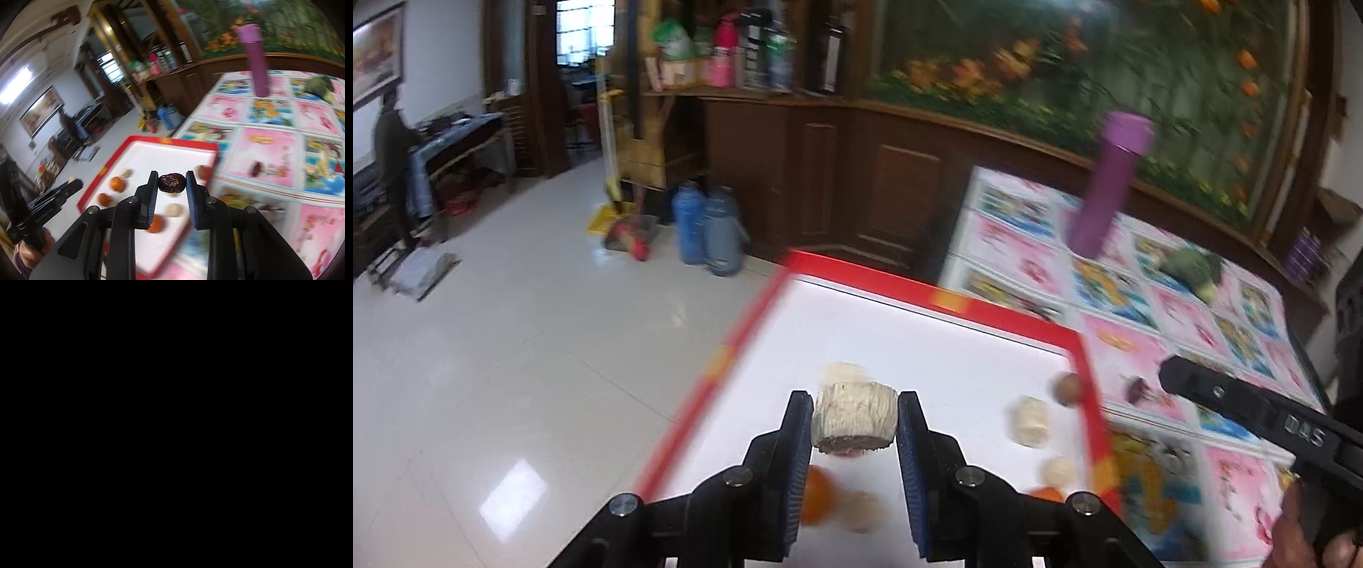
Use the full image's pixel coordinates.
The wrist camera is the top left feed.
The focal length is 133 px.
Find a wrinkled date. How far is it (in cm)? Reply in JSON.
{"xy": [171, 182], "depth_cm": 11.5}
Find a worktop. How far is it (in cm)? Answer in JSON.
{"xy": [269, 150], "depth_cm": 20.1}
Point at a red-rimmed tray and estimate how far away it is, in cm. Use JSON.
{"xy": [150, 139], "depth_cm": 34.1}
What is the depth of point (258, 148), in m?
0.219
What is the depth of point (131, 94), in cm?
217.9
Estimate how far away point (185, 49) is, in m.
1.260
